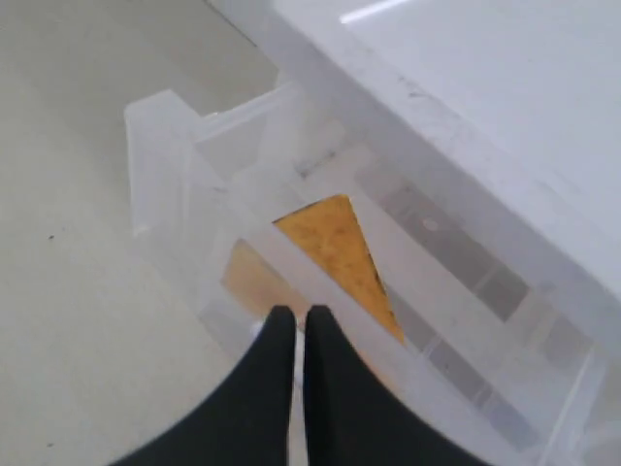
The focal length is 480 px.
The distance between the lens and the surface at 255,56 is 555mm.
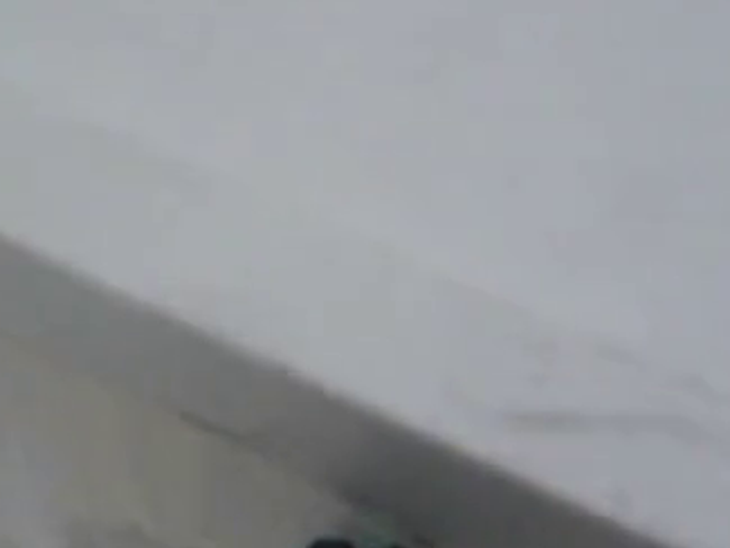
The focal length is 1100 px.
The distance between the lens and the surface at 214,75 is 129mm.
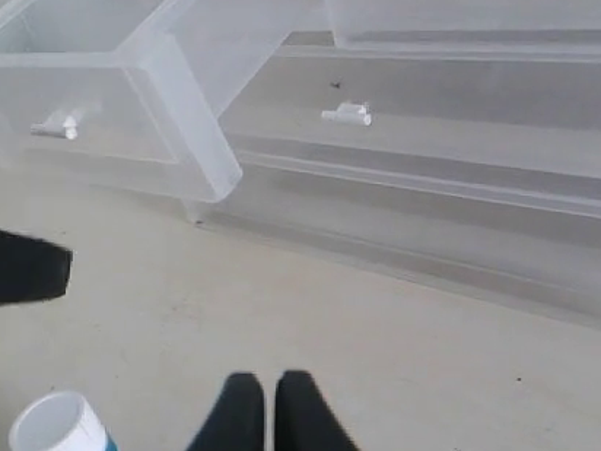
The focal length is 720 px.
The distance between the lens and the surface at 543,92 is 320mm.
